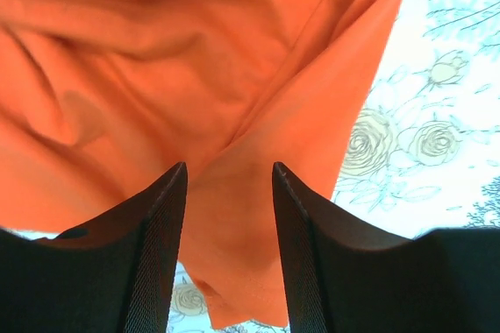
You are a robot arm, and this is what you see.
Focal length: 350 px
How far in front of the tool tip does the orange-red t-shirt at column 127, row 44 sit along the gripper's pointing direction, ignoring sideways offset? 4.2 cm
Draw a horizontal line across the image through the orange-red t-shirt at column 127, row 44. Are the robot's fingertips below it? Yes
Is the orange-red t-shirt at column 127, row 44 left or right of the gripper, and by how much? Left: 4.4 cm
